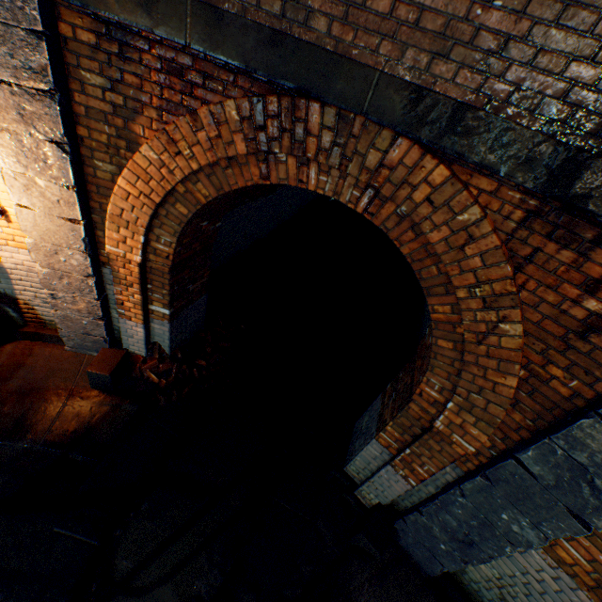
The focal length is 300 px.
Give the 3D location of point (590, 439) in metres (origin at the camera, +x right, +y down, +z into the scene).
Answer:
(2.04, 0.98, 2.12)

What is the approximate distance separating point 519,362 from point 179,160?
129 inches

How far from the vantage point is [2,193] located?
321cm

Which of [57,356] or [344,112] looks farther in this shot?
[57,356]

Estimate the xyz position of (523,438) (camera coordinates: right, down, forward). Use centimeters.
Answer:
(194, 120, 262)

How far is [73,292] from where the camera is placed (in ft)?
12.6

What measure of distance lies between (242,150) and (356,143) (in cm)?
96

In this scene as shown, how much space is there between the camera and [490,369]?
2449 mm

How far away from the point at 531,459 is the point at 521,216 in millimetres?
1934

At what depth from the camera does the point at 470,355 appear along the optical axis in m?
2.52

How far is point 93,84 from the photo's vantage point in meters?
2.55

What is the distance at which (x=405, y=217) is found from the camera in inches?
96.0

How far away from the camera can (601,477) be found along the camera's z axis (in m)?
2.14

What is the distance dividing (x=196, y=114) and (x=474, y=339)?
2.90 m

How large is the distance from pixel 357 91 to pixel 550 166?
1289 millimetres

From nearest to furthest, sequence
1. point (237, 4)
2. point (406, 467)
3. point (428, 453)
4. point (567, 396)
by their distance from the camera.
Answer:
point (237, 4), point (567, 396), point (428, 453), point (406, 467)

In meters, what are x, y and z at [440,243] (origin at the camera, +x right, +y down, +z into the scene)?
(1.06, -0.44, 2.27)

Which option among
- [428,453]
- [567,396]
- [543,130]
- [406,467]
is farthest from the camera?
[406,467]

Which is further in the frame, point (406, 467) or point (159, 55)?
point (406, 467)

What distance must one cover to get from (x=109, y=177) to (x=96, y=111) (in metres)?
0.59

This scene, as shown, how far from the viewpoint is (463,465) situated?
3.12m

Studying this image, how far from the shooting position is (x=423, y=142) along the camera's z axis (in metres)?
2.04

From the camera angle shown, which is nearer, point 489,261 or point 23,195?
point 489,261
